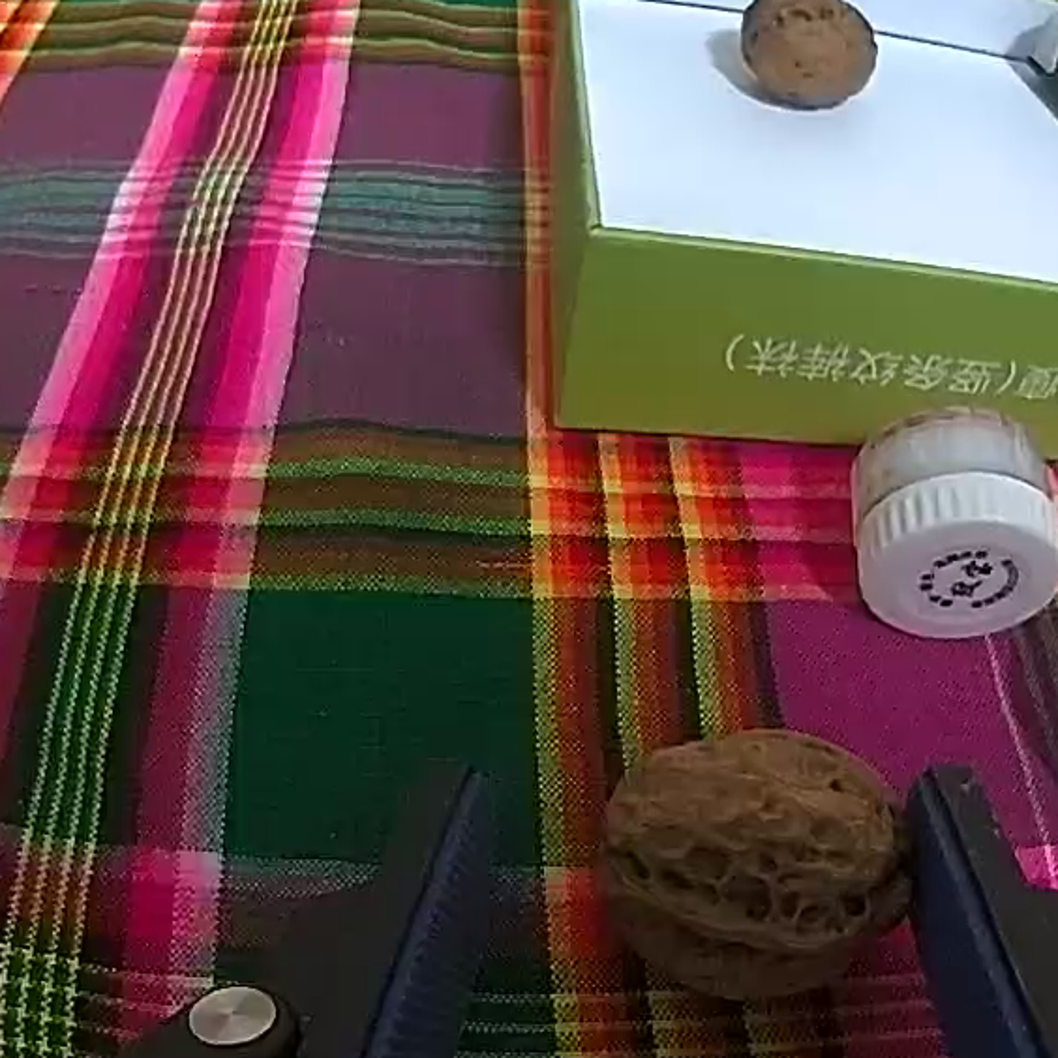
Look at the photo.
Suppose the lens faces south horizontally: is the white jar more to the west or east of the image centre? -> West.
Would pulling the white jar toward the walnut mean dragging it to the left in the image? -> Yes.
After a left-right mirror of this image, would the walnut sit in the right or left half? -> Left.
